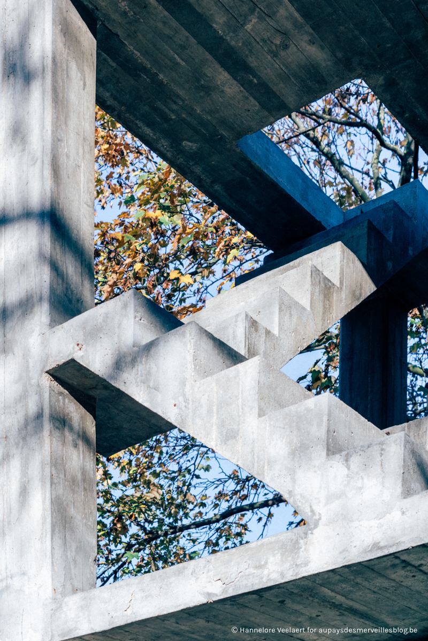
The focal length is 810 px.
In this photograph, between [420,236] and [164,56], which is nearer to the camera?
[164,56]

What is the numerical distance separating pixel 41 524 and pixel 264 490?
8.93 m

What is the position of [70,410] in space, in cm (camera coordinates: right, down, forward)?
(-73, 46, 412)

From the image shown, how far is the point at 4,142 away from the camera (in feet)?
14.9

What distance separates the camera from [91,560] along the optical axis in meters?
3.97

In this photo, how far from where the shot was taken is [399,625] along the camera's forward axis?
3.79m

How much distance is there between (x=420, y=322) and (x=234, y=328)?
810 cm

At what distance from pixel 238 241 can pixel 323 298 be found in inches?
275

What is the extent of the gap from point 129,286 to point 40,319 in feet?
27.3

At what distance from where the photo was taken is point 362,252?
6074mm

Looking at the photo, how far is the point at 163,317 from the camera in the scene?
396 cm

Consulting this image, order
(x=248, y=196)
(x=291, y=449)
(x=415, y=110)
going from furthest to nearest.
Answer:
(x=248, y=196), (x=415, y=110), (x=291, y=449)

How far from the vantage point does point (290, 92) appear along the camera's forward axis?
5.78 meters

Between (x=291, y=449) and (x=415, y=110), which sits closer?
(x=291, y=449)

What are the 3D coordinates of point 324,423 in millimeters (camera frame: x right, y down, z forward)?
(424, 397, 3111)

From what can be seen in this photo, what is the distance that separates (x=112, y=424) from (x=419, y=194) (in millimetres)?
3638

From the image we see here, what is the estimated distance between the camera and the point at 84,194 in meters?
4.53

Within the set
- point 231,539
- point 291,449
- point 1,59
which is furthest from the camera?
point 231,539

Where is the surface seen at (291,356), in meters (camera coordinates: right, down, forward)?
(0.46, 0.21, 4.81)

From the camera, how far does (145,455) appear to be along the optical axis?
1294 centimetres

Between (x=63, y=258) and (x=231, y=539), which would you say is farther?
(x=231, y=539)

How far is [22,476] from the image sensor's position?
3908mm

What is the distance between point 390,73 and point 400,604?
3.60 m
